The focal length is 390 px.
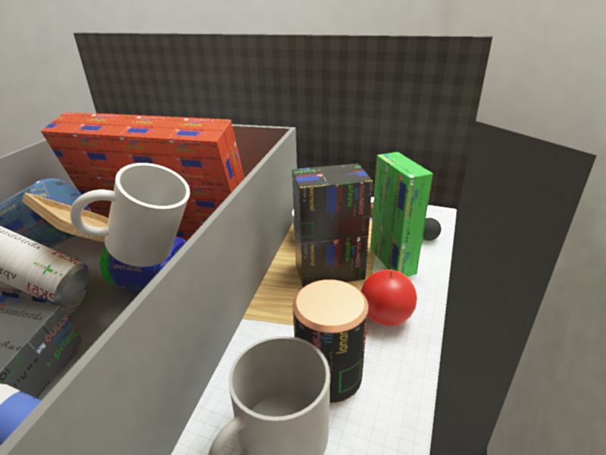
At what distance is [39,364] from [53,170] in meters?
0.39

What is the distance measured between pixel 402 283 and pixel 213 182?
30.0 cm

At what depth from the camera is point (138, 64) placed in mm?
1096

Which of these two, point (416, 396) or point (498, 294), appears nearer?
point (416, 396)

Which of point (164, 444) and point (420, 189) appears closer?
point (164, 444)

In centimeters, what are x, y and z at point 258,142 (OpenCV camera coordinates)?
(-8.0, -15.3, 70.6)

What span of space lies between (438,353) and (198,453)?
0.930 feet

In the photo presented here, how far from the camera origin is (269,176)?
56.9 centimetres

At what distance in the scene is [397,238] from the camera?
560mm

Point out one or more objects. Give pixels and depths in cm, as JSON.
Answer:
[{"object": "can", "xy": [334, 331], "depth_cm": 35.4}, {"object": "box", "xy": [331, 222], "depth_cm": 52.4}, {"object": "ball", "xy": [432, 229], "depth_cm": 65.0}, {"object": "mug", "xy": [135, 220], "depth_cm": 38.7}]

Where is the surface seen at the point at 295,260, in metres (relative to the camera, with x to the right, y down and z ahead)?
(-0.011, 0.052, 0.616)

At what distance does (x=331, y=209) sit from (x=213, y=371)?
243 millimetres

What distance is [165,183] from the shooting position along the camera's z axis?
1.442 feet

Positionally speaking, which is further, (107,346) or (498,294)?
(498,294)

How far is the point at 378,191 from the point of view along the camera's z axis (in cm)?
58.9

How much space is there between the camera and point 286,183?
0.67 meters

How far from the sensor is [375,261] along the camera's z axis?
627 mm

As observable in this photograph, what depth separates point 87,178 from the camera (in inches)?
24.80
